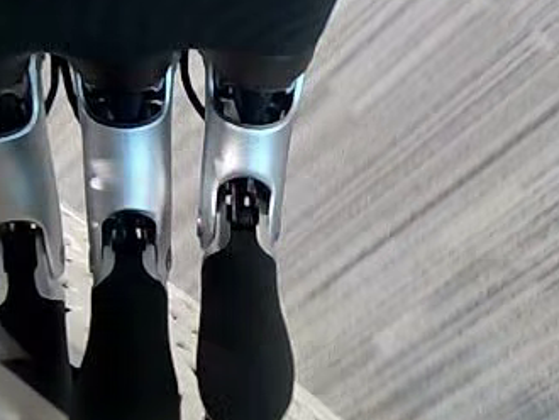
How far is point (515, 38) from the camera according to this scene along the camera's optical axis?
616mm

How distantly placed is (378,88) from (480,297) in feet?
0.881

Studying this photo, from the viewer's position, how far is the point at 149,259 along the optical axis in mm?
94

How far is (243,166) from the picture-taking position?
4.18 inches

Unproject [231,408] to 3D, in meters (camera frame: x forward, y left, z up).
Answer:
(0.106, 0.010, -0.040)

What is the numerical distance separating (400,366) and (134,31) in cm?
55.1

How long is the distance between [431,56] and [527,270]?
0.867 ft

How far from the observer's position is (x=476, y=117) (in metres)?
0.608

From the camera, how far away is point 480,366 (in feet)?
1.782

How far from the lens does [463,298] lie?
563 millimetres

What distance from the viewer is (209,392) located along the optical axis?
0.106 metres

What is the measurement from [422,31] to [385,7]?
0.202 feet

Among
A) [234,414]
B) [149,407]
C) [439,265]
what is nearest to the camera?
[149,407]

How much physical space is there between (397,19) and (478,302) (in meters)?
0.351

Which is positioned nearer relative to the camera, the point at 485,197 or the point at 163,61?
the point at 163,61

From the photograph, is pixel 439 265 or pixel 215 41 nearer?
pixel 215 41

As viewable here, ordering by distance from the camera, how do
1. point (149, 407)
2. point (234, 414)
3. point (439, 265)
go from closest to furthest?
point (149, 407) < point (234, 414) < point (439, 265)

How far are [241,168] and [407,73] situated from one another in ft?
1.927

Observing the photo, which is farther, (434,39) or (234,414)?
(434,39)

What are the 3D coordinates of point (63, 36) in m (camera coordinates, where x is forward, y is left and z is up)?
(0.072, 0.030, 0.024)

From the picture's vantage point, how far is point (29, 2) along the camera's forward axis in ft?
0.217

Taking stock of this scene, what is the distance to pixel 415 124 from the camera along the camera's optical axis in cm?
63.0

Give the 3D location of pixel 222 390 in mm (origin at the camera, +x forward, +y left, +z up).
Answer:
(106, 12, -37)
